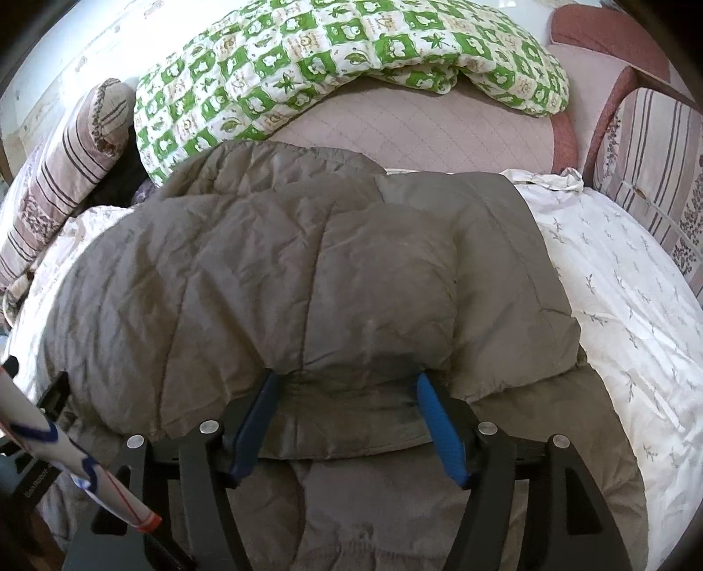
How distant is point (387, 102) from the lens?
0.290 metres

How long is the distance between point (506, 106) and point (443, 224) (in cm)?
34.3

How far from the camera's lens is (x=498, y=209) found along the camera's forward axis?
6.87 inches

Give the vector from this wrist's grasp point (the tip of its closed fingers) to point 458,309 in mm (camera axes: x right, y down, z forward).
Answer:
(59, -33, 11)

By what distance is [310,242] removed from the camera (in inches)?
5.22

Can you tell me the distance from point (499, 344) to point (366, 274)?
8.4cm

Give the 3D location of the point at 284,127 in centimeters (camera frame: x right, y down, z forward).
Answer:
(-8.5, -23.5, 29.9)

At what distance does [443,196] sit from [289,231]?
0.370 feet

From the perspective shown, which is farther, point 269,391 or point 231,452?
point 269,391

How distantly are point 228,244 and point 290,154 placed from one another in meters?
0.149

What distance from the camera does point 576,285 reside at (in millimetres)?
193

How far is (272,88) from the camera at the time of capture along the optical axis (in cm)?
23.0

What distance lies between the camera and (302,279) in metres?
0.123

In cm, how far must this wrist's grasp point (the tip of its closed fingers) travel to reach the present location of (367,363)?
2.3

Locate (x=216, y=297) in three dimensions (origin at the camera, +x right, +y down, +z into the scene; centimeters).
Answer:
(-6.5, -0.3, 12.4)

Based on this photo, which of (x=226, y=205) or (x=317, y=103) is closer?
(x=226, y=205)

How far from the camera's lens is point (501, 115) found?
0.949 ft

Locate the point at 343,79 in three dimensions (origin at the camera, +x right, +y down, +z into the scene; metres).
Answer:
(-0.005, -0.262, 0.236)

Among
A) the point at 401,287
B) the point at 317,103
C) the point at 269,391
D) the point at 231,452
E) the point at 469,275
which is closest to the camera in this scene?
the point at 231,452

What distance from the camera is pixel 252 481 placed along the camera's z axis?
0.367 ft

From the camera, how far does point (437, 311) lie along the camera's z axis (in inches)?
4.58

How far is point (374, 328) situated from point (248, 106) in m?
0.309

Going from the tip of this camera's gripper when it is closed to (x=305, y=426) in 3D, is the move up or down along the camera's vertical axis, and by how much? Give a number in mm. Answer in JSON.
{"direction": "down", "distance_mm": 19}

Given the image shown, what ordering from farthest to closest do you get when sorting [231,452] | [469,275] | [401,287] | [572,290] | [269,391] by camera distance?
[572,290] → [469,275] → [401,287] → [269,391] → [231,452]

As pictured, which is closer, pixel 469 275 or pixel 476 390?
pixel 476 390

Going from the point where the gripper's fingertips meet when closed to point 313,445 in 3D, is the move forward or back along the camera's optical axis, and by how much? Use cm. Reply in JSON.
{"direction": "back", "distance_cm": 2.1}

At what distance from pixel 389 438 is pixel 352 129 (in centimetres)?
35.6
